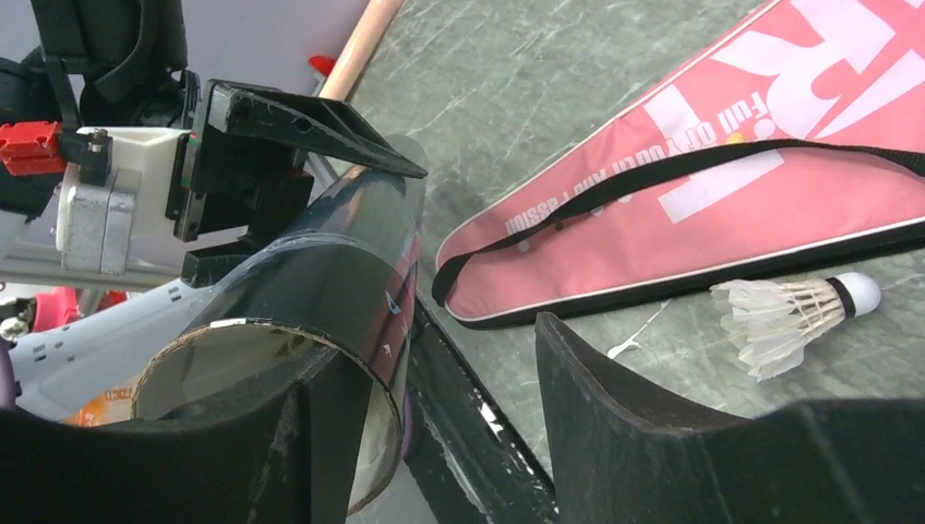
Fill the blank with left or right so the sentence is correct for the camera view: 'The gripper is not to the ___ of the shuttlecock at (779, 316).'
right
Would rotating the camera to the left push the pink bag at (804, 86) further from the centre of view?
yes
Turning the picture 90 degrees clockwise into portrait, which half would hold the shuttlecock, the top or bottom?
bottom
